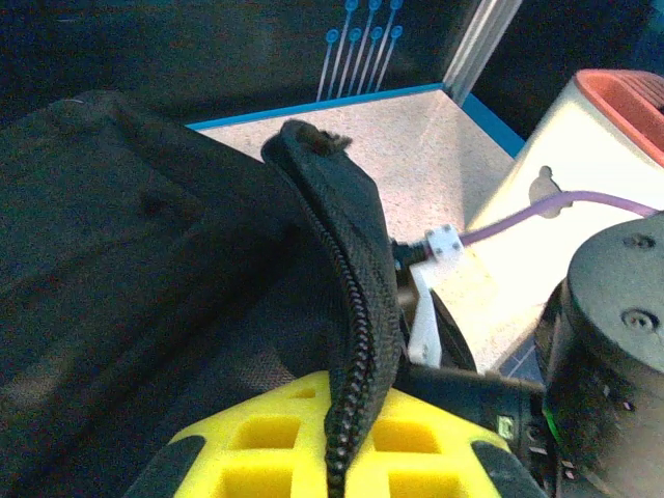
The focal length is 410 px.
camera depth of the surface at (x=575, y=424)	0.105 metres
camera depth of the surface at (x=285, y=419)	0.070 metres
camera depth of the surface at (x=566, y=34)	0.565 metres
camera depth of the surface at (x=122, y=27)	0.382 metres
